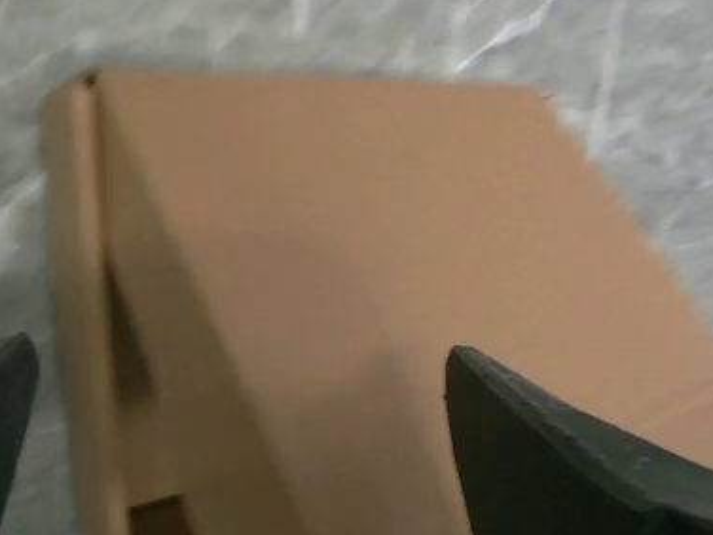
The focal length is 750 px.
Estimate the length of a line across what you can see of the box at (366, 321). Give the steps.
Physical size ≈ 21.9 cm
Opposite edges: (78, 515), (595, 168)
Apparent size = √((595 − 78)² + (515 − 168)²) = 623 px
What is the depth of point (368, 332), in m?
0.174
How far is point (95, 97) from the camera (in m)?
0.188
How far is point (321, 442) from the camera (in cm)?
14.9
